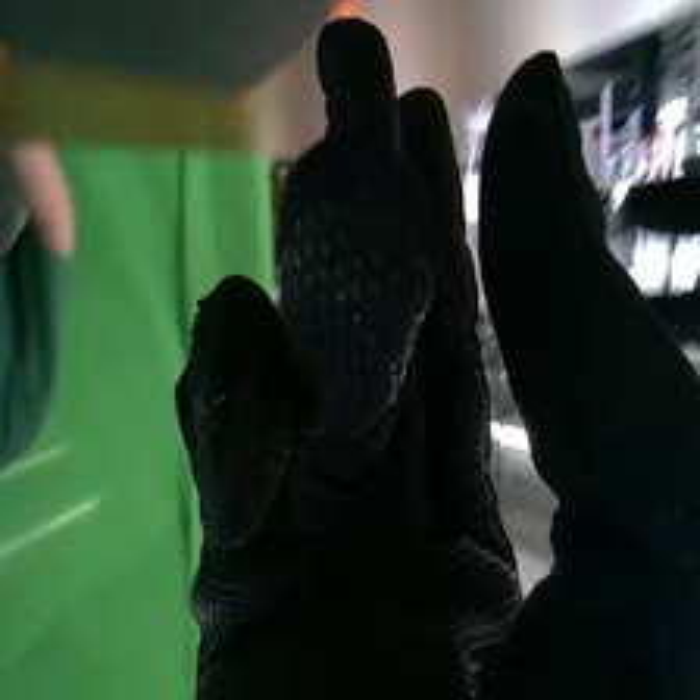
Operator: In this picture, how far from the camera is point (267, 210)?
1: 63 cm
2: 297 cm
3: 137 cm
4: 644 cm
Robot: 3
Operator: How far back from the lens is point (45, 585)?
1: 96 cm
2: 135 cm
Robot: 1
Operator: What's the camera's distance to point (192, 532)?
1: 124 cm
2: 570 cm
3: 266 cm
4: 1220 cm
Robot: 1
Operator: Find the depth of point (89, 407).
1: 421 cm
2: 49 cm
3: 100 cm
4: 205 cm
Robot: 3
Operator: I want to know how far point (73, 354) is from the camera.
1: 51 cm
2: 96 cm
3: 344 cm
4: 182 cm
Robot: 2
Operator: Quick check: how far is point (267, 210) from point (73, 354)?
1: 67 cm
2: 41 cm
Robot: 1
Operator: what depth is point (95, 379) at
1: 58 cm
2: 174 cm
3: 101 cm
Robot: 3
